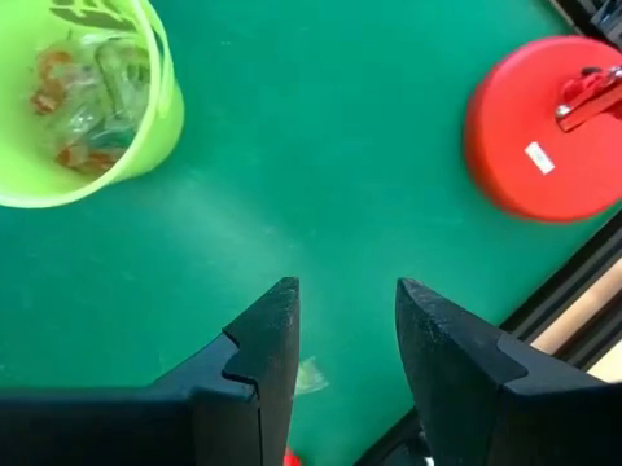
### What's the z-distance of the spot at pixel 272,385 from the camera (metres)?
About 0.07 metres.

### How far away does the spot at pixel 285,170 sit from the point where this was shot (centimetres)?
About 35 centimetres.

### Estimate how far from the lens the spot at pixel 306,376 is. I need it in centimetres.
About 37 centimetres.

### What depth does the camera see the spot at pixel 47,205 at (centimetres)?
About 23 centimetres.

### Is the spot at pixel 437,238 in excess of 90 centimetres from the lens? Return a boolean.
False

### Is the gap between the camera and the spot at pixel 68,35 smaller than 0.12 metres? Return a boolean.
False

